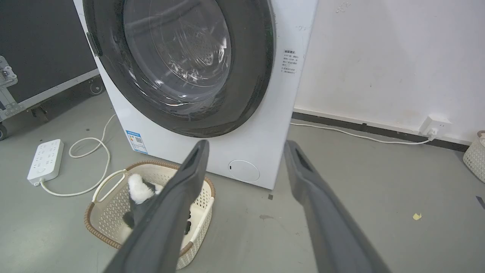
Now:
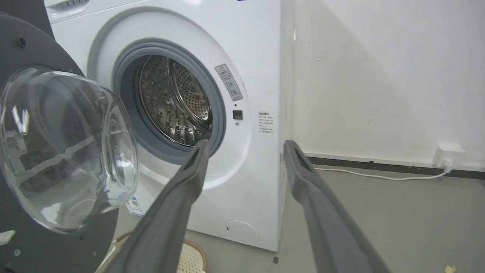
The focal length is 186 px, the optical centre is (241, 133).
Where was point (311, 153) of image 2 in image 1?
[310, 111]
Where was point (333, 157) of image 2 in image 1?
[330, 116]
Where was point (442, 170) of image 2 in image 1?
[426, 138]
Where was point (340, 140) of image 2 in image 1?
[340, 100]
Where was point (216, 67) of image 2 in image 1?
out of view
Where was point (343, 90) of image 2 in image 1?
[355, 48]
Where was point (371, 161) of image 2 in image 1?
[364, 124]
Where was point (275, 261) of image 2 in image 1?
[270, 198]
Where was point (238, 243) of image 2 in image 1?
[237, 182]
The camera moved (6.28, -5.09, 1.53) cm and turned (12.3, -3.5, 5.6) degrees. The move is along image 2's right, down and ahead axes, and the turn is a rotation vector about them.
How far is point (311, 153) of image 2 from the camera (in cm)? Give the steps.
Same point in image 1: (310, 111)
Lens distortion: small
Corrected for the turn = (310, 111) rotated by (-12.3, 3.5, -5.6) degrees = (322, 144)
Parallax in x = 322 - 311 = 11 px
Pixels from centre = 322 - 241 = 81 px
Depth = (focal length * move right - pixels from centre * move ahead) / parallax = (186 * 6.28 - 81 * 1.53) / 11 = (1168.08 - 123.93) / 11 = 1044.15 / 11 = 94.9 cm
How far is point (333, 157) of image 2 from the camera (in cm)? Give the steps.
Same point in image 1: (330, 116)
Lens distortion: small
Corrected for the turn = (330, 116) rotated by (-12.3, 3.5, -5.6) degrees = (344, 147)
Parallax in x = 344 - 333 = 11 px
Pixels from centre = 344 - 241 = 103 px
Depth = (focal length * move right - pixels from centre * move ahead) / parallax = (186 * 6.28 - 103 * 1.53) / 11 = (1168.08 - 157.59) / 11 = 1010.49 / 11 = 91.9 cm
